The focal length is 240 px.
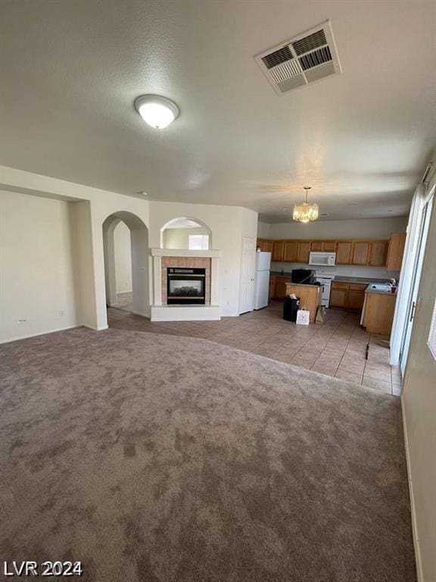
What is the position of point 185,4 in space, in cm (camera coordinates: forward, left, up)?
(106, 15, 127)

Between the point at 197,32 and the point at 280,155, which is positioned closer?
the point at 197,32

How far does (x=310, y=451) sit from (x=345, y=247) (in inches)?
255

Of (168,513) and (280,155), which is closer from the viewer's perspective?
(168,513)

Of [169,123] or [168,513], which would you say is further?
[169,123]

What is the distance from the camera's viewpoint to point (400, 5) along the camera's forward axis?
102cm

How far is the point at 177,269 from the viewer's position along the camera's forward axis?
559cm

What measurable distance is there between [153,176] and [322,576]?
4.12 m

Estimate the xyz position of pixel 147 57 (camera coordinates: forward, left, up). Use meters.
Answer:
(1.35, 0.40, 1.32)

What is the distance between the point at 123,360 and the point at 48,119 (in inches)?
111

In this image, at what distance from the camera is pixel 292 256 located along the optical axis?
8008 millimetres

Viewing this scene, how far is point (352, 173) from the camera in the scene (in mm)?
3186

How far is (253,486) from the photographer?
162 centimetres

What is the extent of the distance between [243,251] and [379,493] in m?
4.97

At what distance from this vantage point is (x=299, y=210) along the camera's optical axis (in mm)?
3871

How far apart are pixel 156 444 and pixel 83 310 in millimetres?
3740

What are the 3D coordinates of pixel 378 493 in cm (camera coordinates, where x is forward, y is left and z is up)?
(161, -108, -137)

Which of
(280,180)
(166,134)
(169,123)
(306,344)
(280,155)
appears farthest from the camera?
(306,344)

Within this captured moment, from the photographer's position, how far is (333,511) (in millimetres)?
1482

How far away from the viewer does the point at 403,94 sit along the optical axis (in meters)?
1.59

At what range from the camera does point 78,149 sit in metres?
2.65

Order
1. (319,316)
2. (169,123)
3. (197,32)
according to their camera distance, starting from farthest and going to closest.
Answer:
(319,316), (169,123), (197,32)

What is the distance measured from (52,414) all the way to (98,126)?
2685mm
